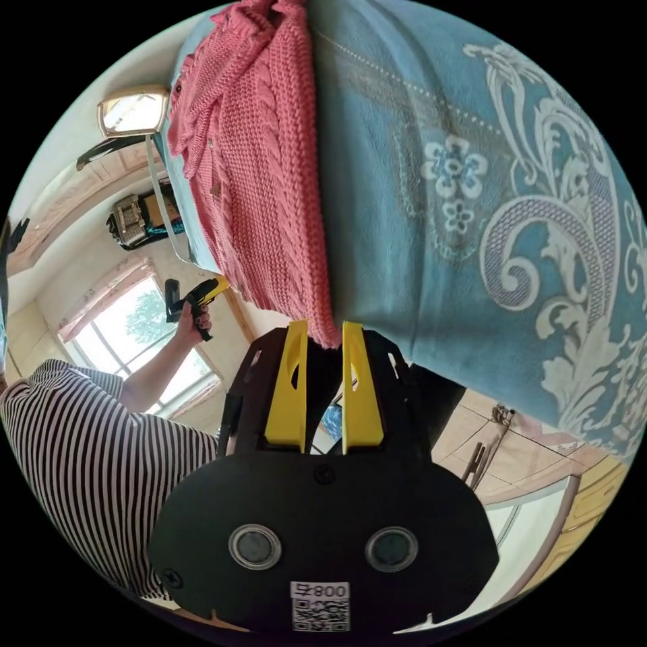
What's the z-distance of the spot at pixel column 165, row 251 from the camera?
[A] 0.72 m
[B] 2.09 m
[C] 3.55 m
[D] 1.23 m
B

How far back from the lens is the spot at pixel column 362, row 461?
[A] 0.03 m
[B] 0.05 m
B

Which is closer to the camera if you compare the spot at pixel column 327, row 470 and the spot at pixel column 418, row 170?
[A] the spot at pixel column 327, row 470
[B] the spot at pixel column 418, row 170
A

